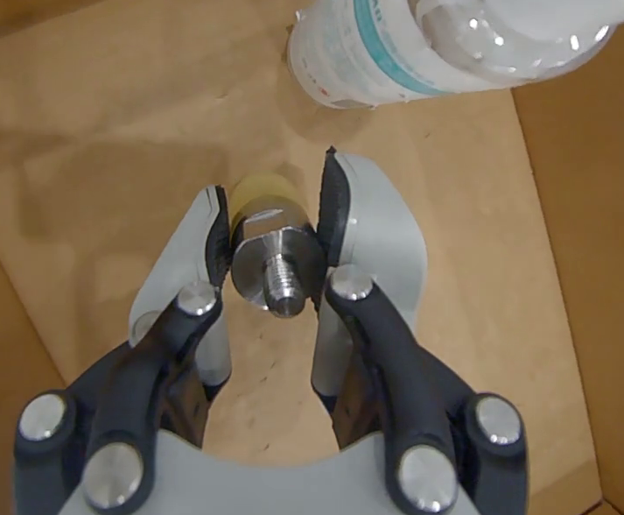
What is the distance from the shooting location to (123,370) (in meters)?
0.08

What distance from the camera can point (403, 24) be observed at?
0.07 metres

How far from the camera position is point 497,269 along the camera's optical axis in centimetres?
18.9

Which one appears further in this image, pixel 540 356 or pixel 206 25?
pixel 540 356

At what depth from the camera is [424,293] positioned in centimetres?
18.4

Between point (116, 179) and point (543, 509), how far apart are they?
0.26 m

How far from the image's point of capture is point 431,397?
74 mm

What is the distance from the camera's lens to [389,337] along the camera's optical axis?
0.276 feet

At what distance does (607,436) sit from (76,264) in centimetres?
25.5

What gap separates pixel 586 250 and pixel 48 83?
0.21 meters

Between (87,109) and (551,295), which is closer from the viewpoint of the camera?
(87,109)

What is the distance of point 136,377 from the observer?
74mm

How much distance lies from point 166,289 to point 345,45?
0.225 feet

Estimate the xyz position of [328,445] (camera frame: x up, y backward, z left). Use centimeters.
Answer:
(-7.9, -19.2, -0.6)

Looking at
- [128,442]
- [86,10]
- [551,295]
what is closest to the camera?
[128,442]

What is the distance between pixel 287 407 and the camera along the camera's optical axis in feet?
0.60

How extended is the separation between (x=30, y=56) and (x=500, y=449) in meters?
0.16

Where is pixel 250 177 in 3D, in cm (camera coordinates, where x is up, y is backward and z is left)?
(2.7, -14.0, 2.2)

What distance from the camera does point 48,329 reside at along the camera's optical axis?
15.0 centimetres

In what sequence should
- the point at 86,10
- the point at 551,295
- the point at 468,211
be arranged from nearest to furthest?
the point at 86,10 → the point at 468,211 → the point at 551,295

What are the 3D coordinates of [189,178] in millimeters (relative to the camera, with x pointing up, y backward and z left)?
(28, -147, 45)

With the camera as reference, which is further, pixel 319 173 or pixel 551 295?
pixel 551 295

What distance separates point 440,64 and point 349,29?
0.03 meters
